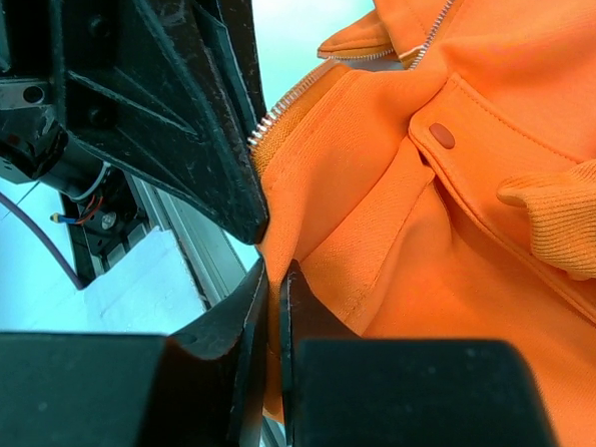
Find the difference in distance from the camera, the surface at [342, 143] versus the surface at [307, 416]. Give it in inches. 4.4in.
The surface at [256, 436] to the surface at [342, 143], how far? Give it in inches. 3.9in.
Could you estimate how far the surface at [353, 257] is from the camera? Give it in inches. 6.1in.
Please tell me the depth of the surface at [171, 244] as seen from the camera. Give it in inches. 13.8in.
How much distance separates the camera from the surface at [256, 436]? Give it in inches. 3.0in.
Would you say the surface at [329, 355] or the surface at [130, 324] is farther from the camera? The surface at [130, 324].
